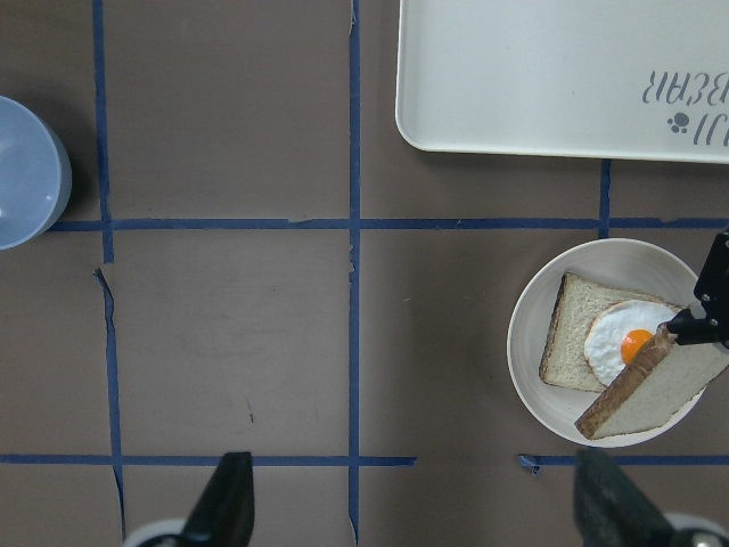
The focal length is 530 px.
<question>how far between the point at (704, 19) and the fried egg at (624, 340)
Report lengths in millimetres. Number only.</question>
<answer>310</answer>
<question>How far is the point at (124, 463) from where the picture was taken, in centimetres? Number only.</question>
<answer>53.8</answer>
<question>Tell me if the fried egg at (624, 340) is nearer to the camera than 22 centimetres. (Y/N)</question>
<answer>N</answer>
